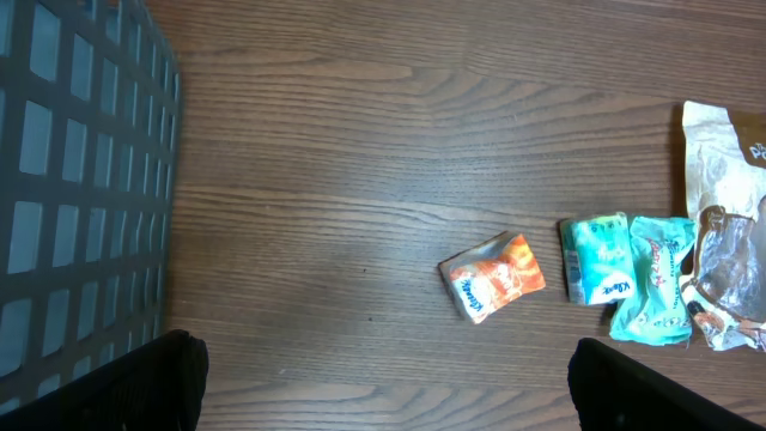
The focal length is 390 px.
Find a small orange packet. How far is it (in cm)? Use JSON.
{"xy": [493, 273], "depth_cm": 31.6}
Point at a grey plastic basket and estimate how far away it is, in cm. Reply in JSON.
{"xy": [89, 66], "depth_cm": 17.2}
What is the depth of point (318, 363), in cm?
33.3
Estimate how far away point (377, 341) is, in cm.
33.9
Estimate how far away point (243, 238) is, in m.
0.330
